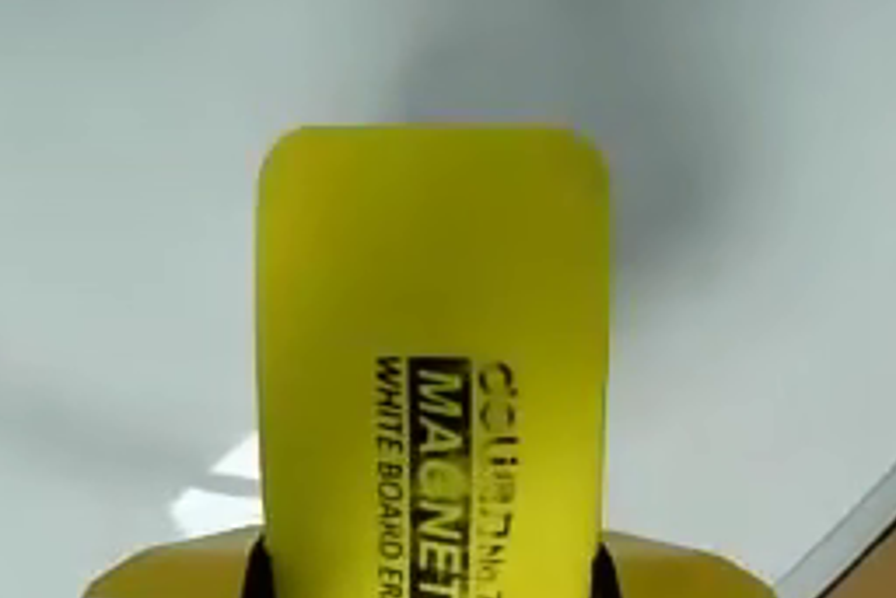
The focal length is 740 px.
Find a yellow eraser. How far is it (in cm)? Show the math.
Pixel: (432, 257)
Opposite edges: (264, 466), (600, 466)
Span in the image = 600 - 264 = 336 px
True span ≈ 4.3 cm
Distance = focal length · true span / span in the image = 740 · 4.3 / 336 = 9.5 cm
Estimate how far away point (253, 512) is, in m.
0.19
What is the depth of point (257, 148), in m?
0.19
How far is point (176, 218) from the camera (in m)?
0.19
